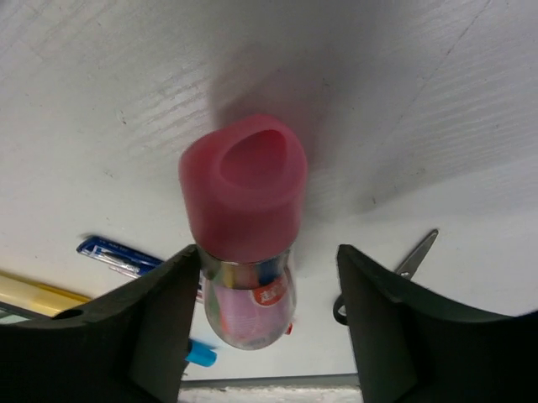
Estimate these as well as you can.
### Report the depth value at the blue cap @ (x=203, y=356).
about 0.333 meters

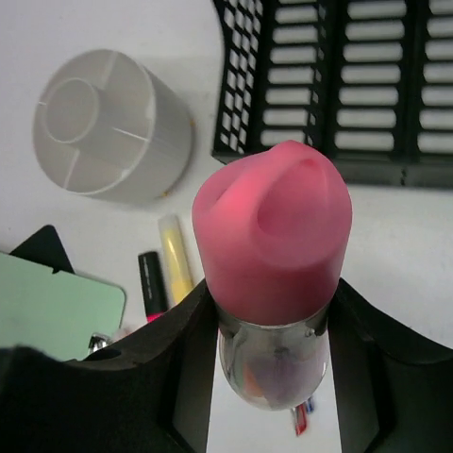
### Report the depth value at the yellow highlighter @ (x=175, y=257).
about 0.411 meters

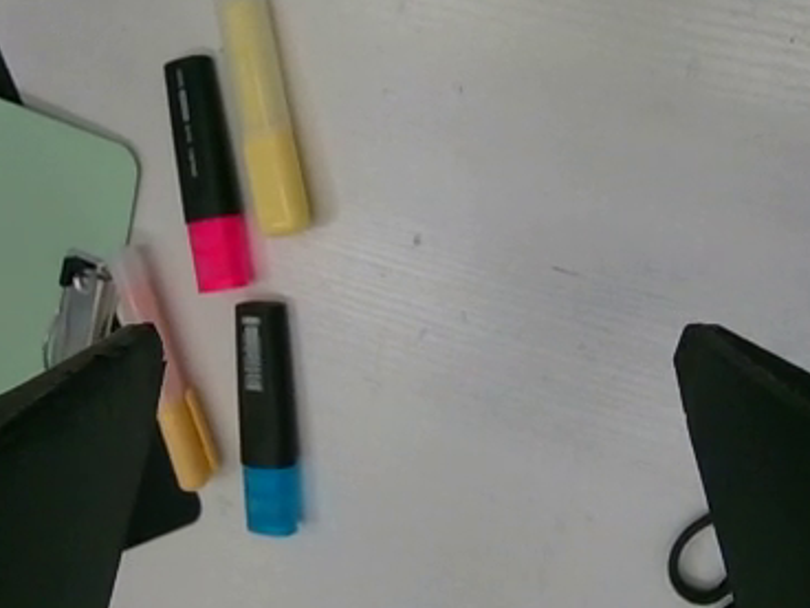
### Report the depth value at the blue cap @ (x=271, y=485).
about 0.384 meters

